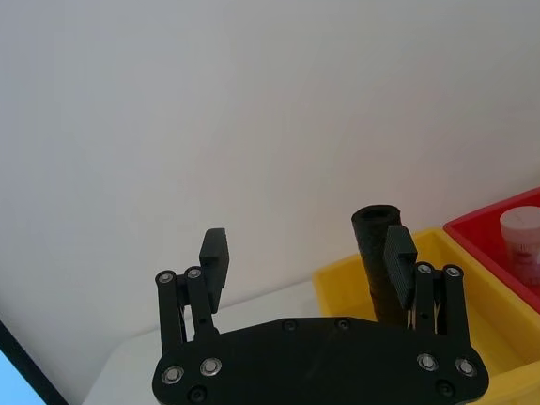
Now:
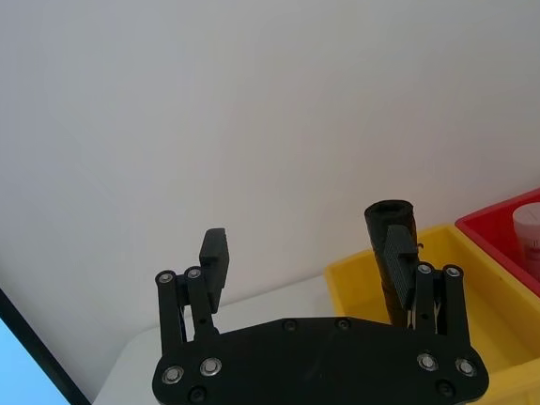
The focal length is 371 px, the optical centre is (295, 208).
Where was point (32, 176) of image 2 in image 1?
[13, 180]
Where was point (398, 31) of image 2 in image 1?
[386, 35]
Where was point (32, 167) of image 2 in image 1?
[13, 171]
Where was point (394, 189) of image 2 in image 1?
[381, 193]
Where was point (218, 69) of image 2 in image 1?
[205, 71]
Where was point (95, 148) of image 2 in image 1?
[79, 152]
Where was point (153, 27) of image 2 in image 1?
[138, 29]
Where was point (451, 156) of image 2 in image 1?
[439, 160]
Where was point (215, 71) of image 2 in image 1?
[202, 74]
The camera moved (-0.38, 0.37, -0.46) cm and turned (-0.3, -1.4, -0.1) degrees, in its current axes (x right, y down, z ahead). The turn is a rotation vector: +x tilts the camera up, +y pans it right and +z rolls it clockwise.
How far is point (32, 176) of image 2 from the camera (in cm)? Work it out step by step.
In image 1: (13, 180)
Lens distortion: small
With the camera's turn undone = (13, 180) rotated by (0.3, 1.4, 0.1) degrees = (27, 178)
Parallax in x = 27 - 32 = -5 px, too small to triangulate
Estimated depth: about 49.3 cm
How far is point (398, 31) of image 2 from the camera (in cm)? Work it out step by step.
In image 1: (386, 35)
Lens distortion: small
With the camera's turn undone = (386, 35) rotated by (0.3, 1.4, 0.1) degrees = (396, 32)
Parallax in x = 396 - 398 = -2 px, too small to triangulate
Estimated depth: about 47.0 cm
